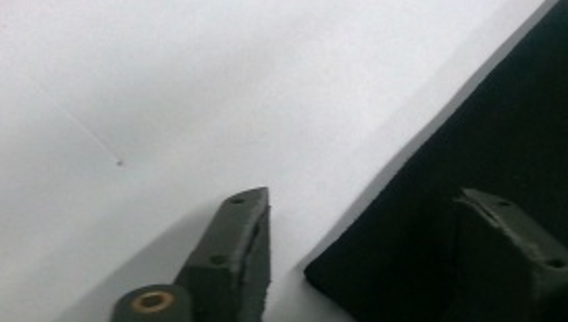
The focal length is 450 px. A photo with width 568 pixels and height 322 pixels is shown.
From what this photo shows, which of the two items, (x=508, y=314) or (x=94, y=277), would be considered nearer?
(x=508, y=314)

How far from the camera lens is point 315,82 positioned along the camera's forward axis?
0.136 metres

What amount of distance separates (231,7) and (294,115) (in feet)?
0.135

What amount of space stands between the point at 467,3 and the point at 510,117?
0.050 meters

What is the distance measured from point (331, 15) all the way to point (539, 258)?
0.107 m

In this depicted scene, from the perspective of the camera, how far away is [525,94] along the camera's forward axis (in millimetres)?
144

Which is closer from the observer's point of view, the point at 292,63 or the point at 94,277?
the point at 94,277

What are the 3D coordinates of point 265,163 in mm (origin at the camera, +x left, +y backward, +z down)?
(5, -122, 1)

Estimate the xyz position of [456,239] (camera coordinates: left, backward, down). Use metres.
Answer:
(-0.037, -0.094, 0.017)

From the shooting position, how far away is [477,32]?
0.515 ft

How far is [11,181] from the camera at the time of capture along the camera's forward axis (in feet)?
0.359

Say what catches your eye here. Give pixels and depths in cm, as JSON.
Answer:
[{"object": "cloth", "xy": [552, 144], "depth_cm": 13.7}, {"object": "white sheet", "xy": [94, 71], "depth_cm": 12.6}]

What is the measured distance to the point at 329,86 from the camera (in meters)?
0.137

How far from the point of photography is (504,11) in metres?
0.164

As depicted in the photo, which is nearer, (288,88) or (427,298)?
(427,298)

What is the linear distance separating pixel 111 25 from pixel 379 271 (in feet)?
0.325

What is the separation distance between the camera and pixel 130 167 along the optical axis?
11.5 centimetres

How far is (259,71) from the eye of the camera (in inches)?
5.30
